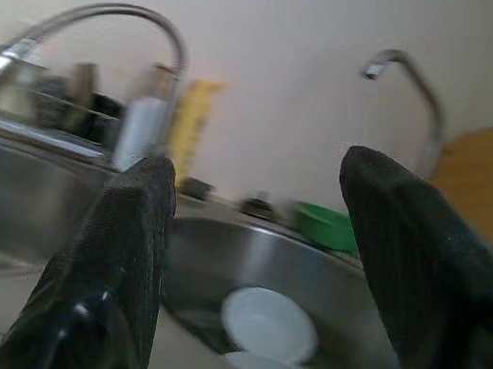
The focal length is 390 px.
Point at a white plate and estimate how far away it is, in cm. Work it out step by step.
Pixel: (269, 324)
Edges: (222, 308), (317, 340)
Span in pixels = √((317 − 222)² + (340 − 308)²) = 100 px
Real span ≈ 15.3 cm
Distance = focal length × real span ÷ span in pixels = 390 × 15.3 ÷ 100 = 59.7 cm
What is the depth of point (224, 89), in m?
0.690
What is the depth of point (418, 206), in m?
0.067
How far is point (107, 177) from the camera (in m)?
0.591
